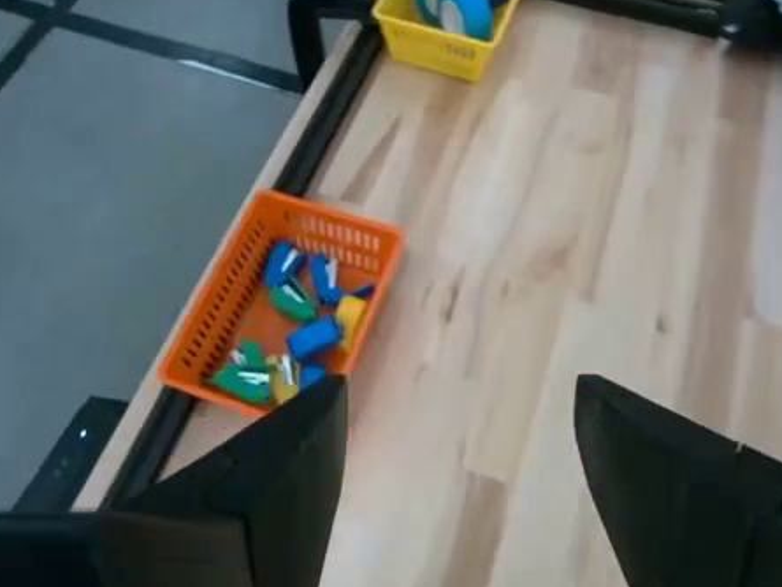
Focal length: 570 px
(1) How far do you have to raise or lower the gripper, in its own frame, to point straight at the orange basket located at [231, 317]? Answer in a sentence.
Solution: The TCP, moving up or down in gripper coordinates to center on the orange basket located at [231, 317], needs to go 3.8 inches down.
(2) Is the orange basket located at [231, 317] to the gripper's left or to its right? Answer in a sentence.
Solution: In this image, the orange basket located at [231, 317] sits on the gripper's left.
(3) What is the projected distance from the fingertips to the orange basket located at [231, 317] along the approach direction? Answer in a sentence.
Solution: The forward distance from the fingertips along the gripper's axis to the orange basket located at [231, 317] is 11.1 inches.
